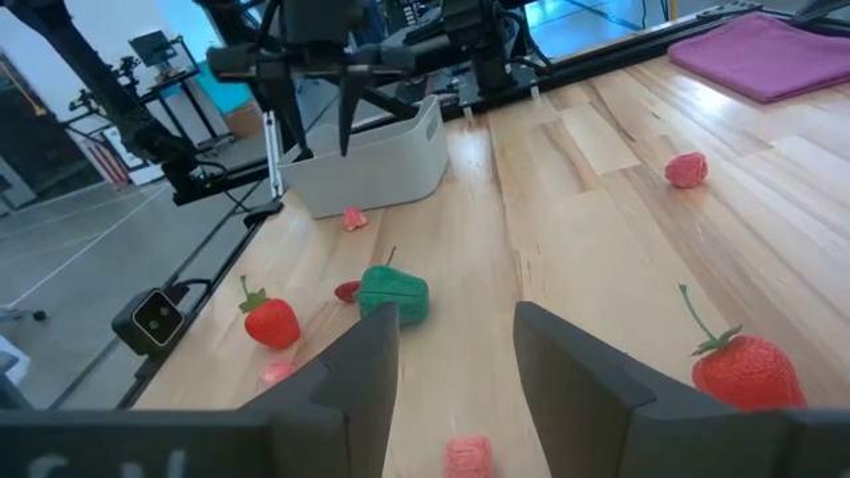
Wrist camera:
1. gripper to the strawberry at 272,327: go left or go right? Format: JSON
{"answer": "left"}
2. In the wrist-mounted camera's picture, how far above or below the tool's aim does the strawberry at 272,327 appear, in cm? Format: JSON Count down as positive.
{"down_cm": 13}
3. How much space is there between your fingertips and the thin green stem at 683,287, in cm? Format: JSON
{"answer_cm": 22}
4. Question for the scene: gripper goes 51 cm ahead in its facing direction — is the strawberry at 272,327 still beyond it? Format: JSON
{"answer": false}
